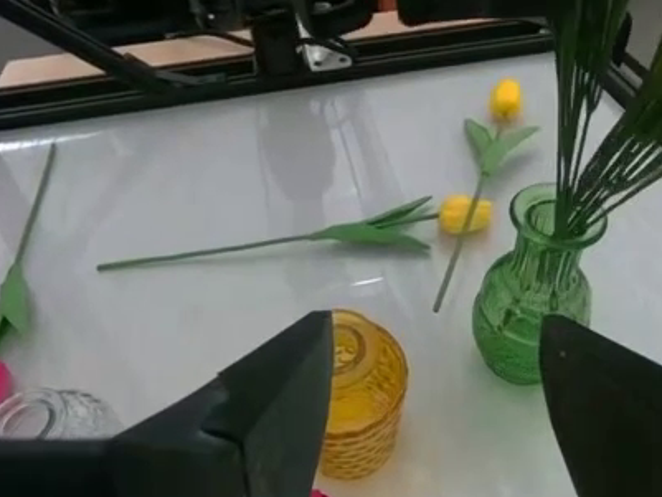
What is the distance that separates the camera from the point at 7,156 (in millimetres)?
587

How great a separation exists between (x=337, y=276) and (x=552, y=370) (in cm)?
33.6

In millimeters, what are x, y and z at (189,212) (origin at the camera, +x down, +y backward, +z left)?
(-33, -498, 126)

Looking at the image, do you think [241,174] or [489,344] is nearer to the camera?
[489,344]

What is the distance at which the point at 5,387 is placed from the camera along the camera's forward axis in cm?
37.1

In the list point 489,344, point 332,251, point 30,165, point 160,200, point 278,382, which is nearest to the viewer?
point 278,382

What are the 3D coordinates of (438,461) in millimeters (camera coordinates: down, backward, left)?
(128, -317, -65)

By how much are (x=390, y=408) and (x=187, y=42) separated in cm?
63.3

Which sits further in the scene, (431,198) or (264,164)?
(264,164)

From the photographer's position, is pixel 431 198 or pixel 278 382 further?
pixel 431 198

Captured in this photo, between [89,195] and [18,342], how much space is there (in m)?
0.164

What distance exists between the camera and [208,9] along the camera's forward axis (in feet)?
8.595

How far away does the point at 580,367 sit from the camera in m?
0.083

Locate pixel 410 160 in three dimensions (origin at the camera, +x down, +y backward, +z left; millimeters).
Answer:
(-86, -519, -79)

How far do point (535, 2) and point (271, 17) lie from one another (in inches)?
17.79

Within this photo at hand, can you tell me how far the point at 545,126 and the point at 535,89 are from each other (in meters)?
0.072

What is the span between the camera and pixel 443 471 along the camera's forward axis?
0.313m

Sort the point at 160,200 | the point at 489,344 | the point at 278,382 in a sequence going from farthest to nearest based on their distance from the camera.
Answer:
the point at 160,200, the point at 489,344, the point at 278,382

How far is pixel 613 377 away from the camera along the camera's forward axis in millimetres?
74

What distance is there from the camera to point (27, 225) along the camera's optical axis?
19.83 inches

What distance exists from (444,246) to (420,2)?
0.247 metres

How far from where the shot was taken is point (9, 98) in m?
0.648

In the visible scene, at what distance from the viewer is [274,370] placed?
78 millimetres
